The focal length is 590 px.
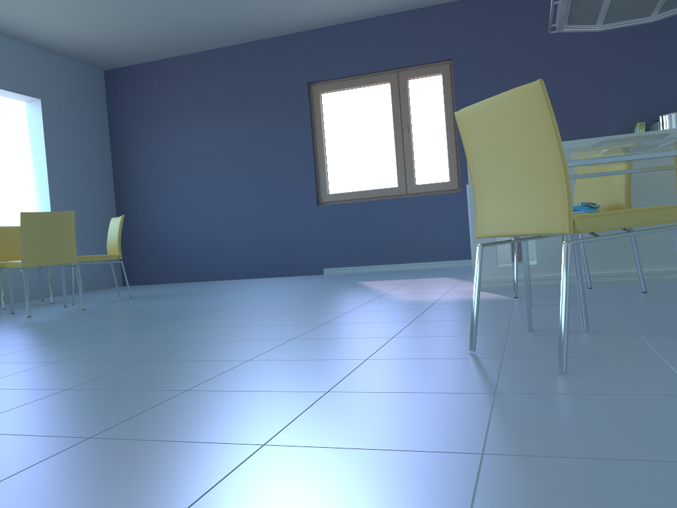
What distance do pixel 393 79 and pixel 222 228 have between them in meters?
2.40

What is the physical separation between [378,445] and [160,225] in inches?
237

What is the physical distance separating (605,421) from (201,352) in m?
1.39

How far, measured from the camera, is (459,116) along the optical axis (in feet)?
5.45

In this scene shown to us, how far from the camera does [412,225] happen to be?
5.74 metres

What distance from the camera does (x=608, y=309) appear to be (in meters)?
2.31

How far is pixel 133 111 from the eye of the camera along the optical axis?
263 inches

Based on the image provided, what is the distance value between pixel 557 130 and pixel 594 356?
603 millimetres

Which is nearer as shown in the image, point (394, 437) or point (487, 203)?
point (394, 437)

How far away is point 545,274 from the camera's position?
3.30 m

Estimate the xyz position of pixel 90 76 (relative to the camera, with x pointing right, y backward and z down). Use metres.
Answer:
(-2.77, -6.56, -1.99)

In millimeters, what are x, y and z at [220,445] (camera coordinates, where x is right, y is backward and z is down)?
(-217, -1079, 352)

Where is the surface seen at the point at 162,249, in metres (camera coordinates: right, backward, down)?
(-2.00, -6.64, -0.06)

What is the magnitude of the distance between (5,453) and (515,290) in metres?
2.35

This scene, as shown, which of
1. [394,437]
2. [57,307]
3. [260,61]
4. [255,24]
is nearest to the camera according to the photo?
[394,437]

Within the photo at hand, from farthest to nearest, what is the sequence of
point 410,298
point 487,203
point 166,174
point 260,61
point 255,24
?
point 166,174, point 260,61, point 255,24, point 410,298, point 487,203

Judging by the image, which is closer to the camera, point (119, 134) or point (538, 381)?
point (538, 381)

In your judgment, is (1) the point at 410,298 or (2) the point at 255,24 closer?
(1) the point at 410,298

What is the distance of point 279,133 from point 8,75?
2.60 metres

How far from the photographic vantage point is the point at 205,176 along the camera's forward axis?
6427 mm

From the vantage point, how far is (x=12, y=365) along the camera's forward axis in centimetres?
210

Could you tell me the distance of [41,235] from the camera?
3.98 meters

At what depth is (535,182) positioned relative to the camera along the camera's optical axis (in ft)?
4.81
